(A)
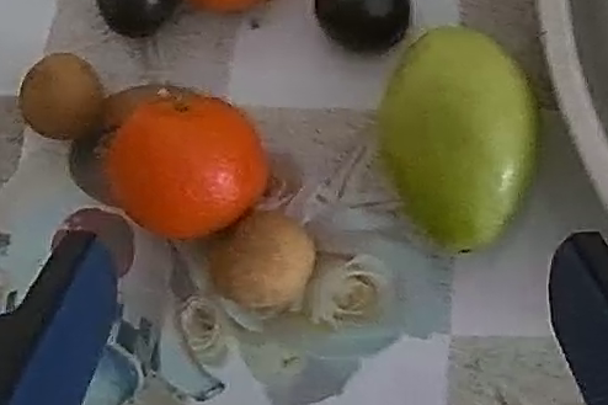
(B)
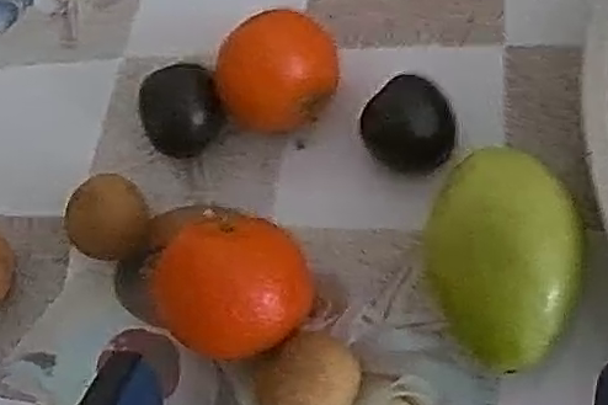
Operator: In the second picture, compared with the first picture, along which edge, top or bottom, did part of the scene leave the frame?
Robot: bottom
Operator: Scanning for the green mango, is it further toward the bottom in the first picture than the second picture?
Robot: no
